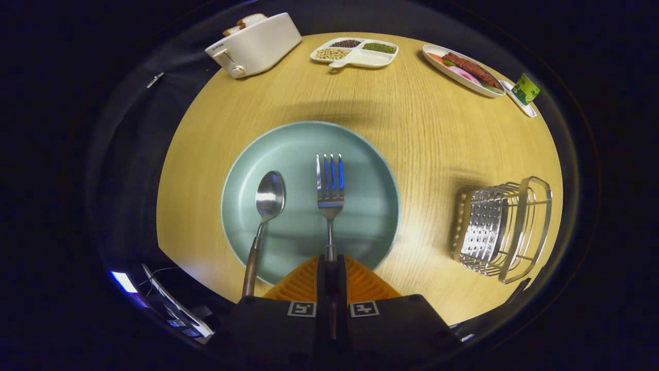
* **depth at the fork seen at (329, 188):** 17 cm.
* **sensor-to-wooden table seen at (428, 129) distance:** 18 cm.
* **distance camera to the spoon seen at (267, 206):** 18 cm.
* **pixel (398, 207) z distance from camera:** 14 cm.
